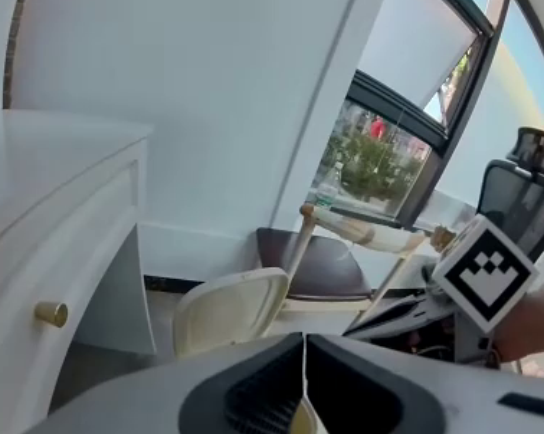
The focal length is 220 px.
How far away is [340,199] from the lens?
1.28 metres

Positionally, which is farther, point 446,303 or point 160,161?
point 160,161

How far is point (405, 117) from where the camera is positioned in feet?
3.18

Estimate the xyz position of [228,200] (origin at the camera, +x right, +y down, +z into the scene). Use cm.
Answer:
(-15.8, -6.0, 78.1)

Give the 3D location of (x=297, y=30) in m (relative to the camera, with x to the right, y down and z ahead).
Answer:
(0.059, -0.569, 0.547)

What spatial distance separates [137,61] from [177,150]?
0.985 ft

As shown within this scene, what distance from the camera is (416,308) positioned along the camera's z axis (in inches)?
6.72

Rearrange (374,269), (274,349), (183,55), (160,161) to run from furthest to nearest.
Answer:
(374,269) > (160,161) > (183,55) > (274,349)

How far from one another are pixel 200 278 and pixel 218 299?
713mm

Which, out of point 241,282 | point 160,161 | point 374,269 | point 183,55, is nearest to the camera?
point 241,282

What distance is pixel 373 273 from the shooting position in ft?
3.67

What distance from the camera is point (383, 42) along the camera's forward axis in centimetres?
89.2

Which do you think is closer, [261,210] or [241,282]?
[241,282]

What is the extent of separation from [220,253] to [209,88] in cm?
60.2

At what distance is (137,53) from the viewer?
20.14 inches

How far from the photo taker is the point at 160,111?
1.993ft

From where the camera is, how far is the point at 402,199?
4.474ft

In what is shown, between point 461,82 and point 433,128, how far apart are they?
1.501 feet

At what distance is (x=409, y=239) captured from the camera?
1.395ft

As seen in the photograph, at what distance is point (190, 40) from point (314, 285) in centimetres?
80.6

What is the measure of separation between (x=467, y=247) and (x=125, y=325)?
0.79 meters

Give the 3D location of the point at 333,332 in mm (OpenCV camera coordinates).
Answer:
(296, 583, 970)

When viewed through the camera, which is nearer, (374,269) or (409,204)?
(374,269)
